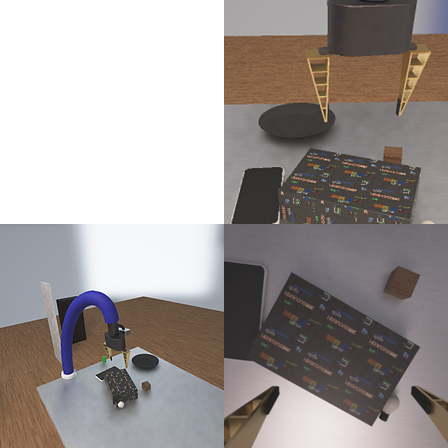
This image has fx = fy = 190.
Prompt: Is the surface at x=334, y=355 more distant from the camera than 13 centimeters? Yes or no?
Response: Yes.

Prompt: For the log: distance between the surface at x=251, y=388 and the phone at x=238, y=308 in cm? Number only.
Response: 12.7

Prompt: From the camera's point of view, which is nearer: the cube at x=401, y=283 or the surface at x=417, y=379?
Response: cube at x=401, y=283

Prompt: 10 centimeters — is the phone at x=238, y=308 closer than that to the camera? Yes or no?
Response: No.

Prompt: Estimate how far from the lens the bulb at x=389, y=407 is. Measure in cm. Number only.
Response: 28.5

